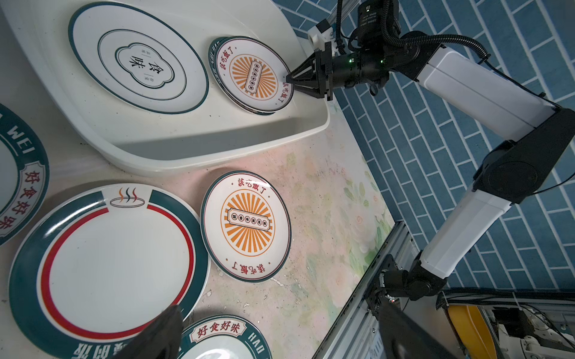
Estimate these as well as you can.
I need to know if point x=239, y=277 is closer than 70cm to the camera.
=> yes
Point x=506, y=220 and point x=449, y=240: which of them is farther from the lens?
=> point x=506, y=220
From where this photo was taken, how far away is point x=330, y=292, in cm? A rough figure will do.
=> 44cm
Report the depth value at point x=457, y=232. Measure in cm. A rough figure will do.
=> 38cm
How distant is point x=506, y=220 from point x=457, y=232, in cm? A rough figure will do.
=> 40cm
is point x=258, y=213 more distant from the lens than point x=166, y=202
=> yes
